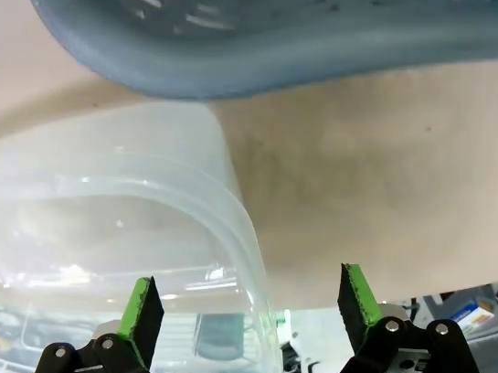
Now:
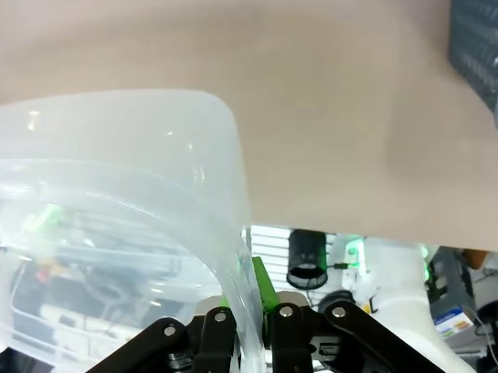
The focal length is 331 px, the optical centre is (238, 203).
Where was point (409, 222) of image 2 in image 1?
[301, 287]
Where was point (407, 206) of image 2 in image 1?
[281, 267]
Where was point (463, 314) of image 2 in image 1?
[480, 308]
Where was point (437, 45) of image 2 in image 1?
out of view
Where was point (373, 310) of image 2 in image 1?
out of view
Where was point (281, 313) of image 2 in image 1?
on the gripper
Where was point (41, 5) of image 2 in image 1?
out of view
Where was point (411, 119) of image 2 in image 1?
[201, 124]
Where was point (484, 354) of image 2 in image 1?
out of view
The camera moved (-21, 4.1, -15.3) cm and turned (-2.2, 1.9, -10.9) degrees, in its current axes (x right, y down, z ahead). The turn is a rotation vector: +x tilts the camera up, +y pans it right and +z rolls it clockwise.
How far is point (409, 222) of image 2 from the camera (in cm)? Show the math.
Same point in image 1: (301, 287)
Lens distortion: too large to triangulate
Depth by eye ≈ 42.2 cm
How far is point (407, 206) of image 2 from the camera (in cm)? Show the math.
Same point in image 1: (281, 267)
Lens distortion: too large to triangulate
Depth by eye ≈ 40.5 cm
